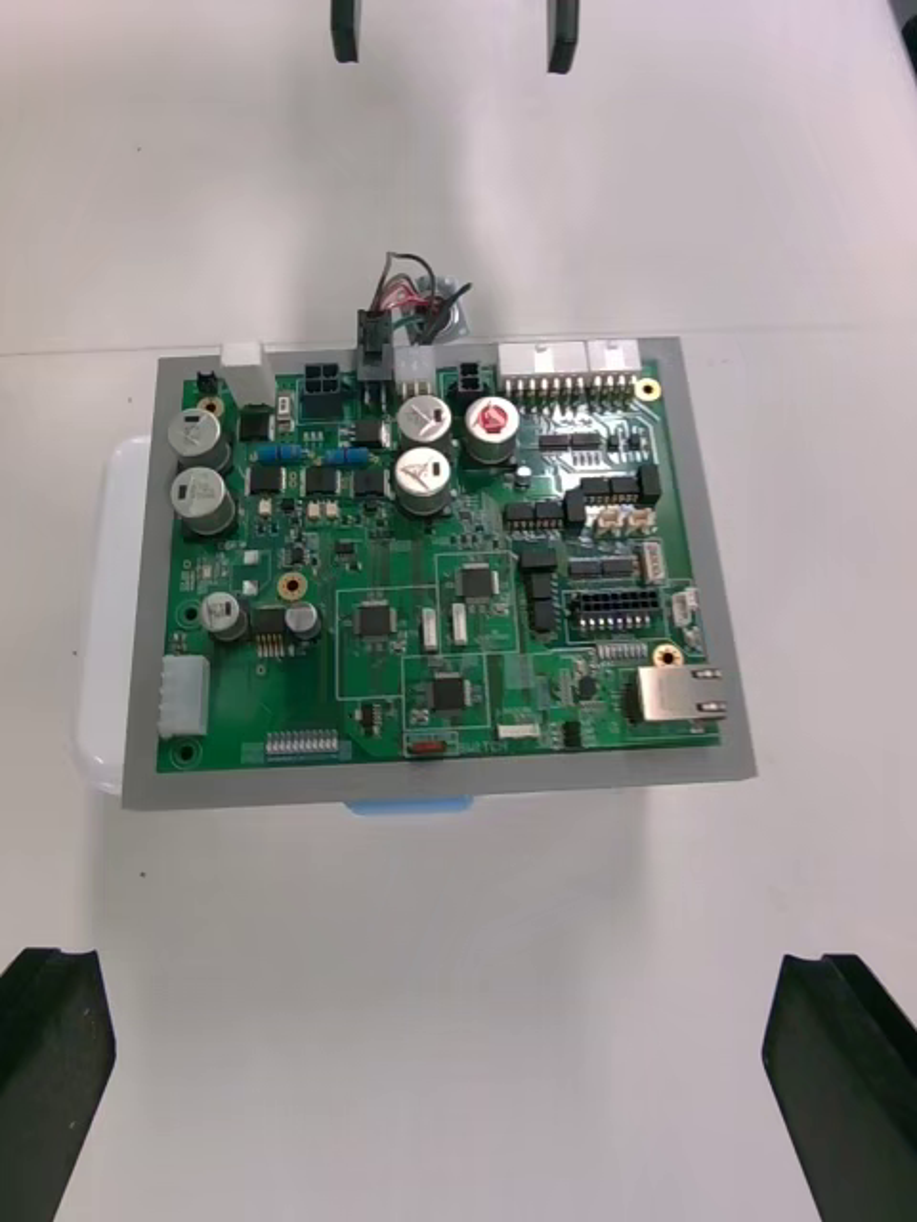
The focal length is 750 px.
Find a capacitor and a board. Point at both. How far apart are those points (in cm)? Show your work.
Capacitor: pixel (421, 482), depth ~ 24.0 cm
Board: pixel (554, 634), depth ~ 24.1 cm
Gap in the image plane ~ 6.5 cm
Depth gap = 24.1 - 24.0 = 0.1 cm
Distance = sqrt(gap in the image plane**2 + depth gap**2) = sqrt(6.5**2 + 0.1**2) = 6.5 cm
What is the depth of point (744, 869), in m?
0.352
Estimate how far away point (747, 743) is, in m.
0.228
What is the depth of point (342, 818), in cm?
36.5
